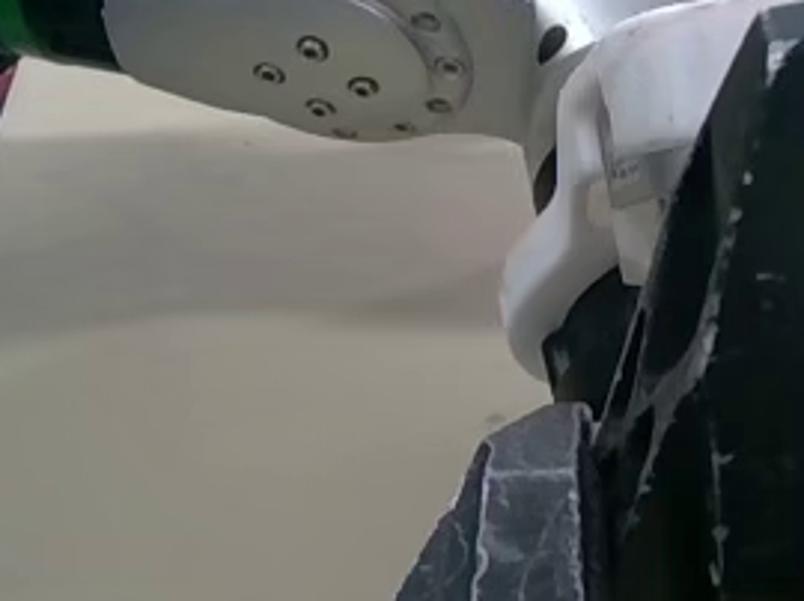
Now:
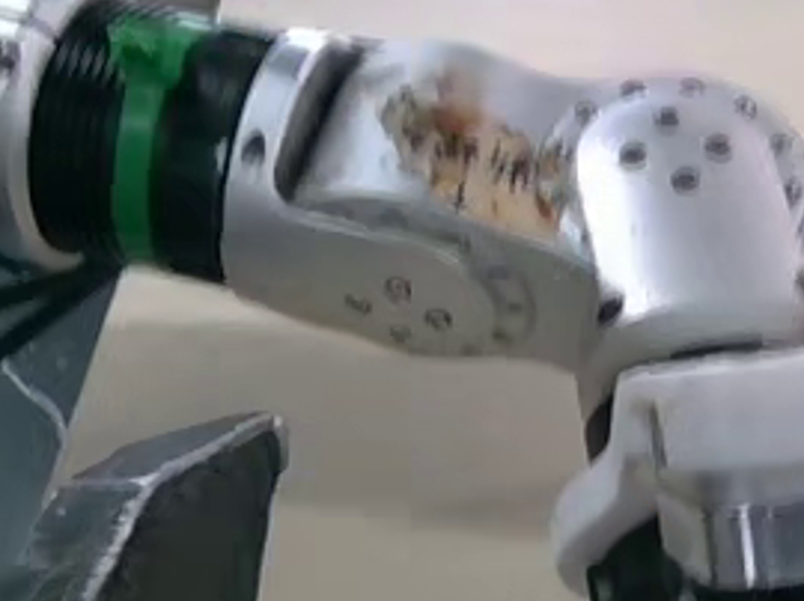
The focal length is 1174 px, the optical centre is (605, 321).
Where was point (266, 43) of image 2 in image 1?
out of view
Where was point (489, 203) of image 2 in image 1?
out of view
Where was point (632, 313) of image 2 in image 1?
[577, 44]
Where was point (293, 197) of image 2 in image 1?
out of view
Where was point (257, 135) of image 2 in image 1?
out of view
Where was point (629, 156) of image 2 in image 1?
out of view
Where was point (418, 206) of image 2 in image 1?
out of view
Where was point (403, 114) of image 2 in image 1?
out of view
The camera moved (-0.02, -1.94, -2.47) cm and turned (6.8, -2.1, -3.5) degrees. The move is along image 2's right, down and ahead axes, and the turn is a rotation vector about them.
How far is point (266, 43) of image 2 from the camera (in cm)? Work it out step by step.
In image 1: out of view, so can't triangulate
Estimated depth ≈ 23.4 cm
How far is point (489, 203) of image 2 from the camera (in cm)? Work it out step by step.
In image 1: out of view, so can't triangulate
Estimated depth ≈ 22.7 cm
